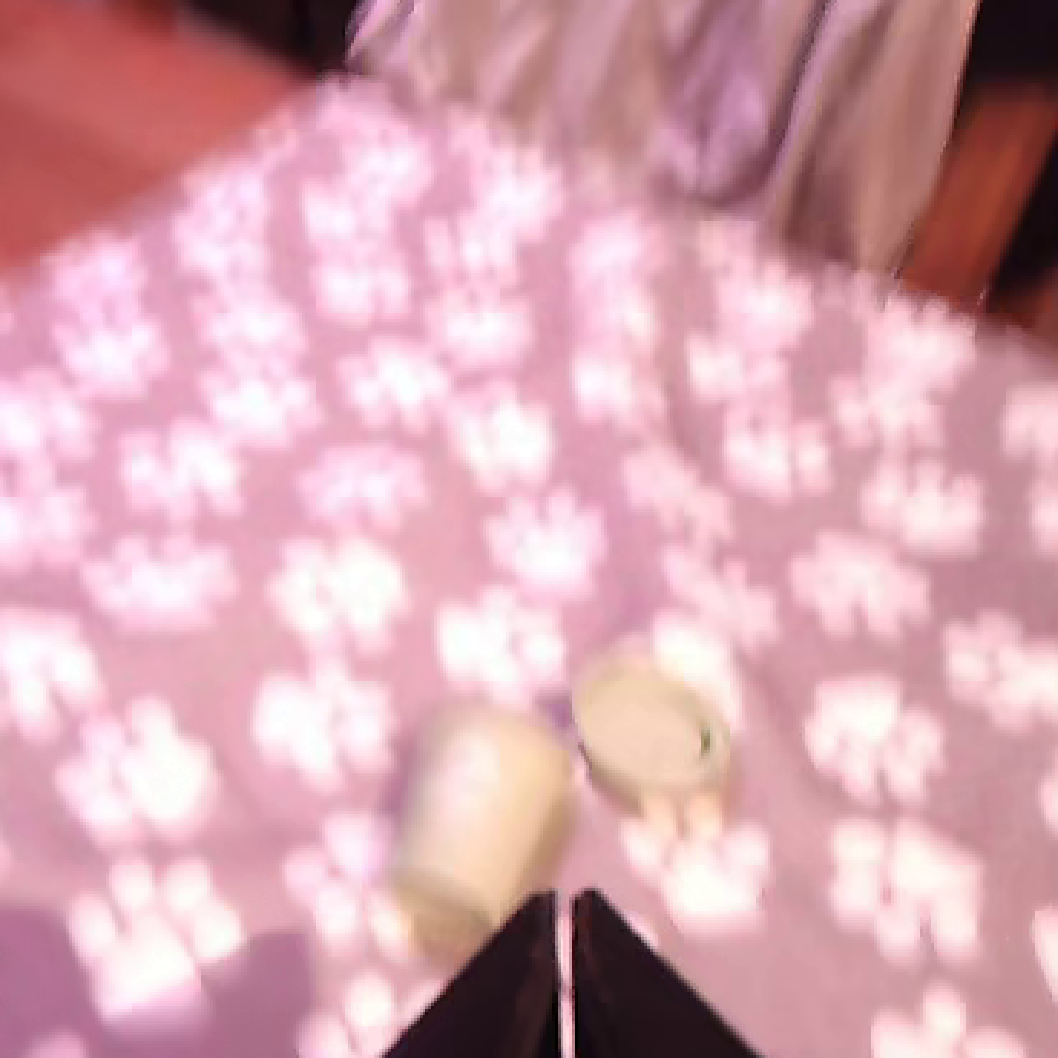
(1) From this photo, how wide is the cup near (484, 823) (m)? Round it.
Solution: It's about 0.03 m across.
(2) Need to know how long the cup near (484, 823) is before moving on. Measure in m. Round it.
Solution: Around 0.05 m, longest side.
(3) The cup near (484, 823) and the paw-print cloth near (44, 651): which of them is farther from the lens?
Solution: The more distant is the paw-print cloth.
